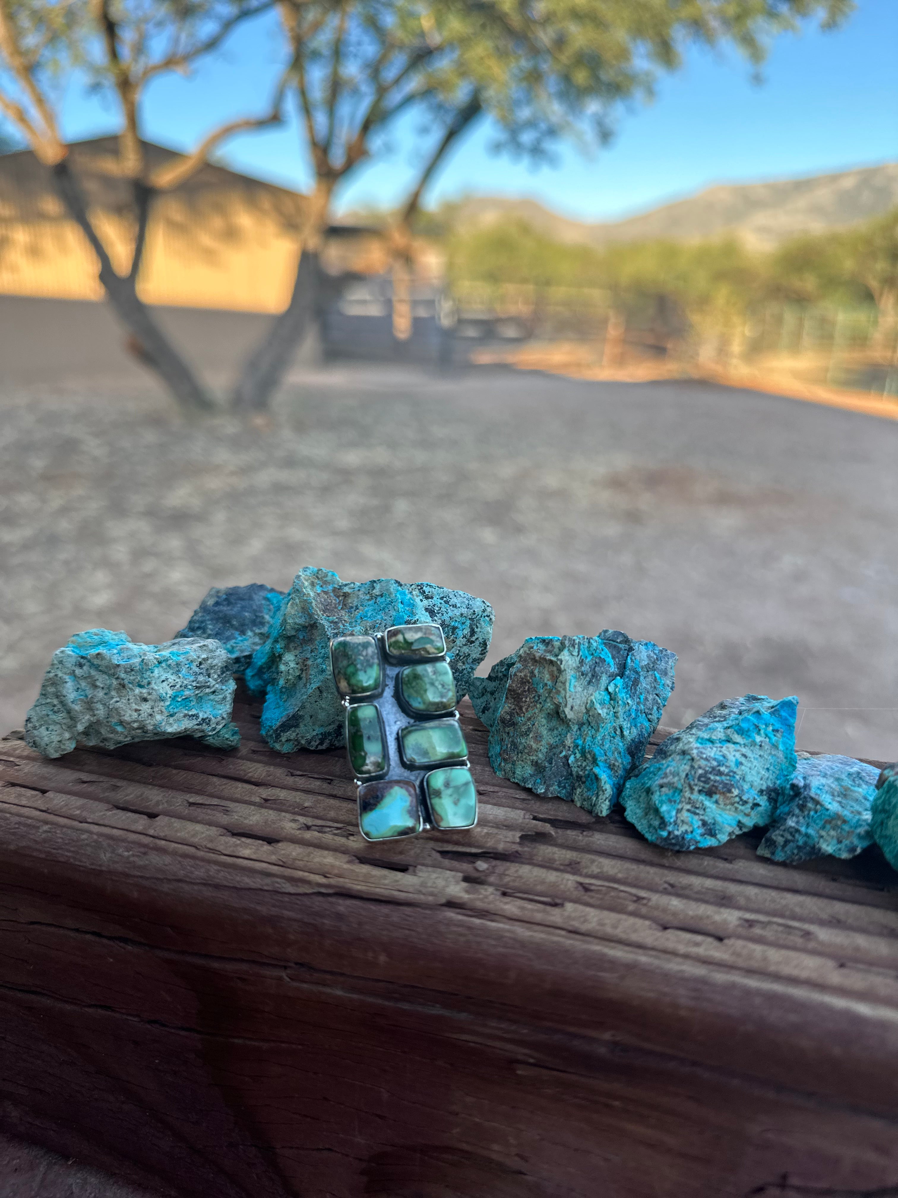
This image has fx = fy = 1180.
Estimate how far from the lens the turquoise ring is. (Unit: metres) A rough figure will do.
0.24 metres.
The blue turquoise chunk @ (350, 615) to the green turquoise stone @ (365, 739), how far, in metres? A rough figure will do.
0.03 metres.
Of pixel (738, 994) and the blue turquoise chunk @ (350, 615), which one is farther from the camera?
The blue turquoise chunk @ (350, 615).
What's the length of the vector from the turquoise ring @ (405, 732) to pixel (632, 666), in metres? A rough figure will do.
0.05 metres.
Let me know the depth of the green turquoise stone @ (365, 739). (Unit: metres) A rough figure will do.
0.24 metres.
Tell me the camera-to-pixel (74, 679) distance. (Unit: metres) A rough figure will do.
0.25 metres.
